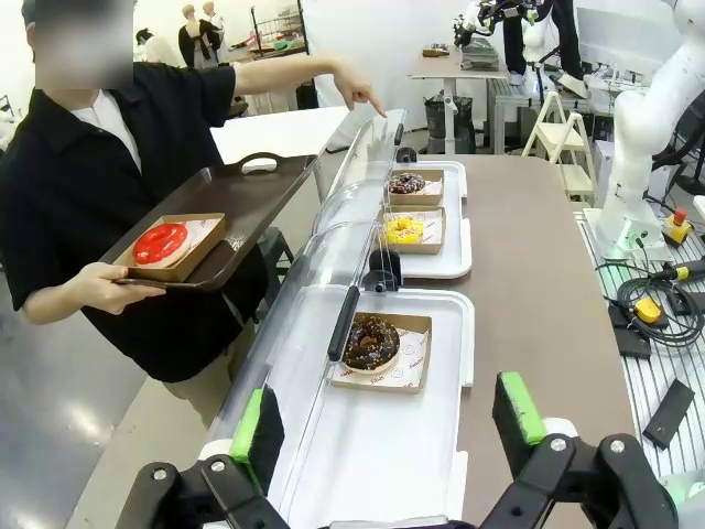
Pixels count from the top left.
Operator: Can you tell how far the point at (82, 107) is from the camera (m)?
Robot: ~0.469 meters.
Operator: Need to know the nearer one: the point at (522, 184) or the point at (335, 50).
Robot: The point at (522, 184).
Operator: Is the point at (602, 419) farther from the camera than the point at (570, 271), or is it the other way around?
Robot: The point at (570, 271).
Operator: Determine whether the point at (608, 225) is located at a distance greater than 2 meters from the camera.
Robot: No.
Operator: Camera-to-point at (485, 477) range (m)?
Robot: ~0.425 meters.
Operator: Say how far the point at (82, 107) is from the point at (485, 477). I need it in m.
Robot: ~0.757 meters.
Operator: I want to know how far the point at (522, 184) is from the point at (602, 419). I need it in m.
Robot: ~0.641 meters.
Operator: Tell me how far it is between the point at (335, 50) and the point at (608, 225). I need it in m.
Robot: ~2.468 meters.
